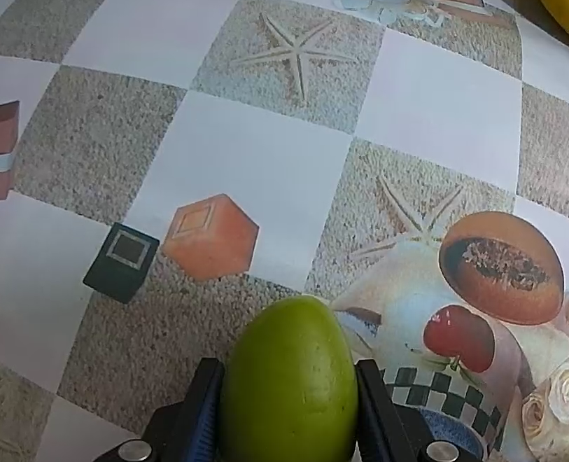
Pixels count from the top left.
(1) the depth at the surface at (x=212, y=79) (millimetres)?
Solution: 164 mm.
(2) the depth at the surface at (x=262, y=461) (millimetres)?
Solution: 84 mm.
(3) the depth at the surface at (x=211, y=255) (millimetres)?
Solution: 140 mm.
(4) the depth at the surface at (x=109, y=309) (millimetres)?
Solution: 133 mm.
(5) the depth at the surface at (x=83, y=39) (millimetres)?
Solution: 173 mm.
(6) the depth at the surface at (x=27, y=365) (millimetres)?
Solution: 125 mm.
